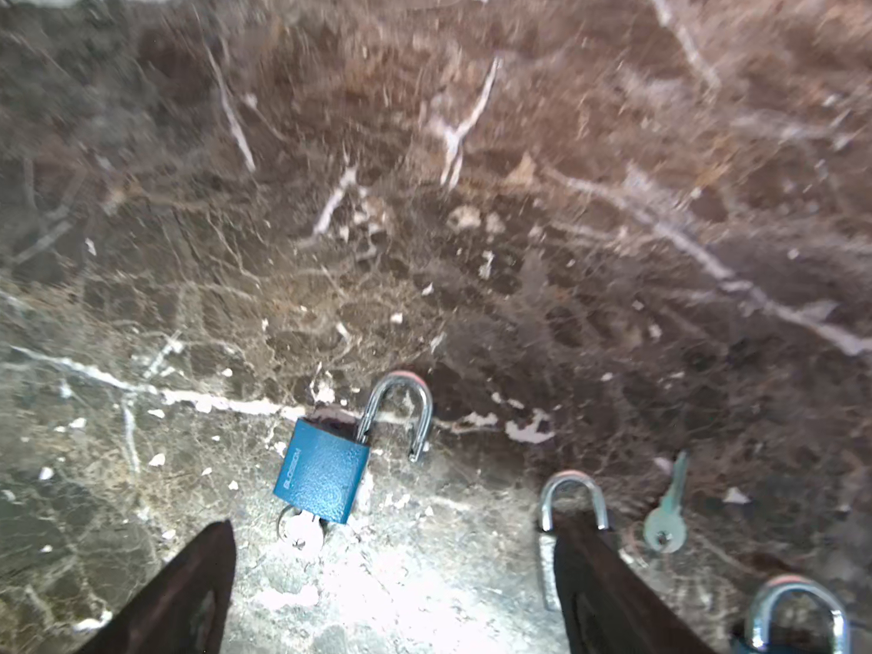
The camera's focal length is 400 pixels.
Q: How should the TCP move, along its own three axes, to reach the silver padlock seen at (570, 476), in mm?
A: You'd move 78 millimetres right, 45 millimetres down and 59 millimetres forward.
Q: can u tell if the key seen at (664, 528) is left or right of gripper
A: Right, as far as I can tell.
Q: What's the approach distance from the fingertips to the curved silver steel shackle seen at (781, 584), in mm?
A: Roughly 29 millimetres.
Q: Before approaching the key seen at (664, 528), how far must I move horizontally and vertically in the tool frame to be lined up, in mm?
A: Aligning the claw with the key seen at (664, 528) in the gripper's frame takes 116 millimetres right and 61 millimetres down.
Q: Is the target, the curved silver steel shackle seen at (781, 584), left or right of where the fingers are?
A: Should be right.
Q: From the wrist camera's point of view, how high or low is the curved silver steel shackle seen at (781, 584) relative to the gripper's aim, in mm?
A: 66 millimetres down in the wrist view.
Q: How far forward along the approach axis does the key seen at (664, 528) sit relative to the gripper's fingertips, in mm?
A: Estimated 48 millimetres.
